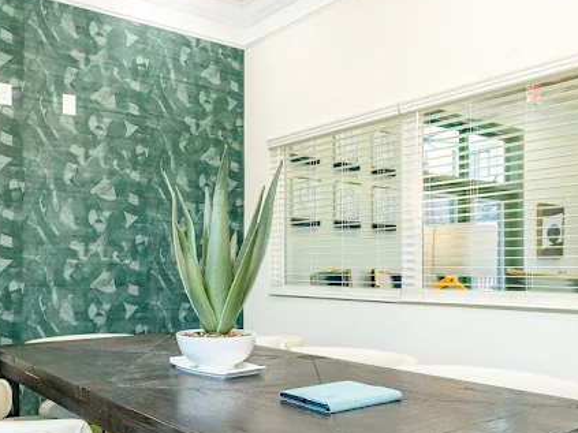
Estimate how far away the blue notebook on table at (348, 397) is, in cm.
144.1
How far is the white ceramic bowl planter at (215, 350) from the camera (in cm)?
182.9
